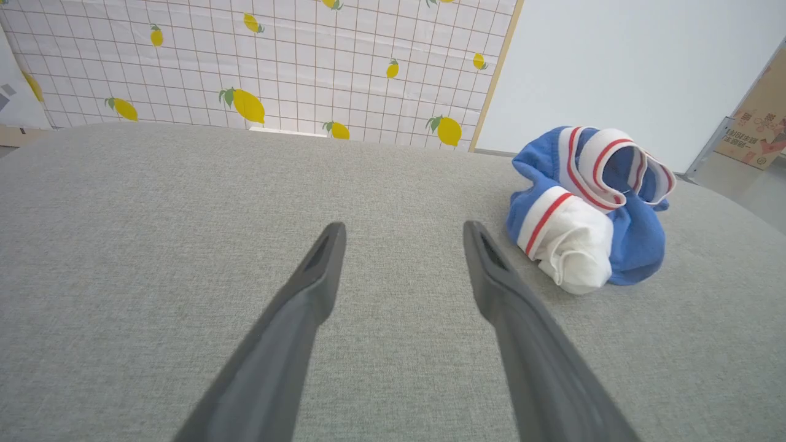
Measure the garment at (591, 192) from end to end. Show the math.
Physical size: about 11.9 cm
Endpoints: (581, 293), (598, 129)
Size in the image = sqrt((598 - 581)^2 + (293 - 129)^2) = 165 px
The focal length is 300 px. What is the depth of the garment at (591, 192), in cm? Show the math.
Distance from the camera = focal length * physical size / size in the image = 300 * 11.9 / 165 = 21.6 cm
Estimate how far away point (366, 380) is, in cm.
16.1
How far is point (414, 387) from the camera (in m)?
0.162
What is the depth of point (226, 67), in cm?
75.0
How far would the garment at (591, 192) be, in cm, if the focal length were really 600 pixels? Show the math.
Distance from the camera = focal length * physical size / size in the image = 600 * 11.9 / 165 = 43.3 cm
